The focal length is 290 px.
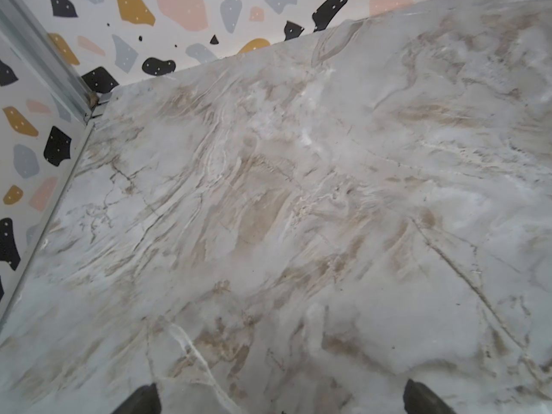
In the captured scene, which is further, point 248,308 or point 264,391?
point 248,308

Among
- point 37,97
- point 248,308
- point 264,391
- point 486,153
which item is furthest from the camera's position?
point 37,97

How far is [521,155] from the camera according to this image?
0.679ft

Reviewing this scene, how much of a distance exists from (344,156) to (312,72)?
13.6 centimetres

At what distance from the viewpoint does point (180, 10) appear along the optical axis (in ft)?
1.316

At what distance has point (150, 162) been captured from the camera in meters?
0.308

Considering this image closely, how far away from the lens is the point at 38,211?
0.371 meters

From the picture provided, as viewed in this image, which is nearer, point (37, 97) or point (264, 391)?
point (264, 391)

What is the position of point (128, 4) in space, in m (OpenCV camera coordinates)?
(-0.186, -0.238, 0.394)

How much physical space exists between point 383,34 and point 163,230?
12.50 inches

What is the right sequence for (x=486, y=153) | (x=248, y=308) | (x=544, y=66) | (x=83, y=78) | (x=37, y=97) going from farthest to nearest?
(x=83, y=78), (x=37, y=97), (x=544, y=66), (x=486, y=153), (x=248, y=308)

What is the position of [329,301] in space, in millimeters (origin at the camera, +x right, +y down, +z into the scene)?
(34, 57, 177)

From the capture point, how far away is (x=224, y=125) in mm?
314

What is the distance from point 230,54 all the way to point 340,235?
34.5 cm

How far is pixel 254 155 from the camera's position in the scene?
0.275 m

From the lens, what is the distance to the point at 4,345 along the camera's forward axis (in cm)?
21.6

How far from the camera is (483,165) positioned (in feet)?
0.688

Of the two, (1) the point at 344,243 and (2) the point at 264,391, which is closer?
(2) the point at 264,391

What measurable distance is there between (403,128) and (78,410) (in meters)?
0.306

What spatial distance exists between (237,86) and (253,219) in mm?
192

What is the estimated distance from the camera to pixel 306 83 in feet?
1.066

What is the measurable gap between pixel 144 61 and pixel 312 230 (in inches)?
15.04

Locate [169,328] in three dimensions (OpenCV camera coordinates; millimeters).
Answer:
(-72, 78, 192)
